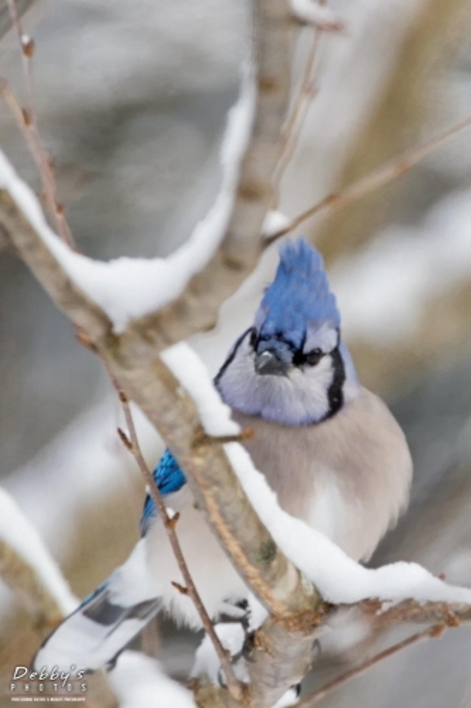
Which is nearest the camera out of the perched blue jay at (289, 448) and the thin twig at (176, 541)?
the thin twig

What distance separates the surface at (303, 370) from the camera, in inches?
27.2 inches

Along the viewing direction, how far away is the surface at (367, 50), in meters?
0.890 meters

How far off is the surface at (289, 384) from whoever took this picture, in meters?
0.694 meters

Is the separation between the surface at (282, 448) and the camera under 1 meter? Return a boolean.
true

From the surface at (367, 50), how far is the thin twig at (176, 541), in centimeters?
44.1 centimeters

